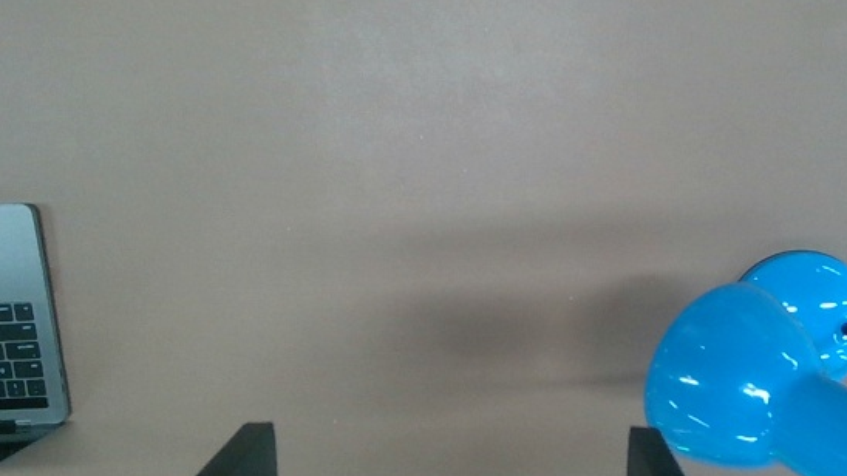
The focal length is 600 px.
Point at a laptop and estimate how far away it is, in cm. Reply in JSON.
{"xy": [36, 408], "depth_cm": 56.5}
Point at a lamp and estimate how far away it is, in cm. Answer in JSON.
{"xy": [744, 388], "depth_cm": 32.3}
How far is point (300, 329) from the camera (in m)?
0.56
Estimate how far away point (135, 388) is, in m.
0.57
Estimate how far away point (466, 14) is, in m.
0.52
